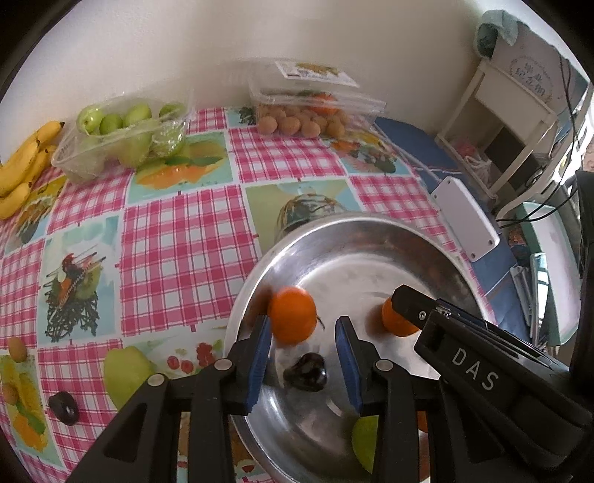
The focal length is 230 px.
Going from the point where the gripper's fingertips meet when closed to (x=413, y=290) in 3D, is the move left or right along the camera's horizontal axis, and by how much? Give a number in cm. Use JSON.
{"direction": "right", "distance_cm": 7.3}

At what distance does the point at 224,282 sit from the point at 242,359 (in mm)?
98

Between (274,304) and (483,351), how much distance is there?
4.41 inches

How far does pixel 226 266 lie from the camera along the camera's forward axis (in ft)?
0.569

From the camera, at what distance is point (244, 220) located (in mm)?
195

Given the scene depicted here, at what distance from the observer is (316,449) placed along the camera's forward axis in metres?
0.120

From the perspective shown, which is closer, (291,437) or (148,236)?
(291,437)

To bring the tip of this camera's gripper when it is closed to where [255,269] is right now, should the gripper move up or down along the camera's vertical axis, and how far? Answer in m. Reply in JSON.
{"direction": "up", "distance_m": 0.029}

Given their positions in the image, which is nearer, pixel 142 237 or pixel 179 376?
pixel 179 376

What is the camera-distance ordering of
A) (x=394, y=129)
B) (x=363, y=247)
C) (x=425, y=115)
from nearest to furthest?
1. (x=363, y=247)
2. (x=394, y=129)
3. (x=425, y=115)

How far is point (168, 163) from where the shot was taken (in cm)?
21.0

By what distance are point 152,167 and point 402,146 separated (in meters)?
0.391

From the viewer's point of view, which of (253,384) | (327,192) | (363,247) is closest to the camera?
(253,384)

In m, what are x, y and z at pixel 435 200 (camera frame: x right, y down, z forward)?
(0.194, -0.088, 0.280)

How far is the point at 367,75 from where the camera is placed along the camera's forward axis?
1.005ft

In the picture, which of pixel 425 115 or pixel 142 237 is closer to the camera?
pixel 142 237

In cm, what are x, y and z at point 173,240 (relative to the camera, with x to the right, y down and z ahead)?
(-10.8, -1.8, 17.2)

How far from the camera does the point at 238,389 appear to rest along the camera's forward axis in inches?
2.59

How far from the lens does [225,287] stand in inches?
6.55

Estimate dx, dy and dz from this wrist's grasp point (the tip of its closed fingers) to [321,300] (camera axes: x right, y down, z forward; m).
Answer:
(0.016, -0.004, 0.045)

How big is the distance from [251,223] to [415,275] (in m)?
0.164

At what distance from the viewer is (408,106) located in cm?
38.2

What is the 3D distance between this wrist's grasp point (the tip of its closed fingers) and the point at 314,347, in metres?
0.042

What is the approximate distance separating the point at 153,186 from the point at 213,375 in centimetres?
20.8

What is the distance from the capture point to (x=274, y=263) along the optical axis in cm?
14.9

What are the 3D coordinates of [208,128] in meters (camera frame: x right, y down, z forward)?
(-0.128, -0.184, 0.257)

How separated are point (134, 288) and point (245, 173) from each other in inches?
6.10
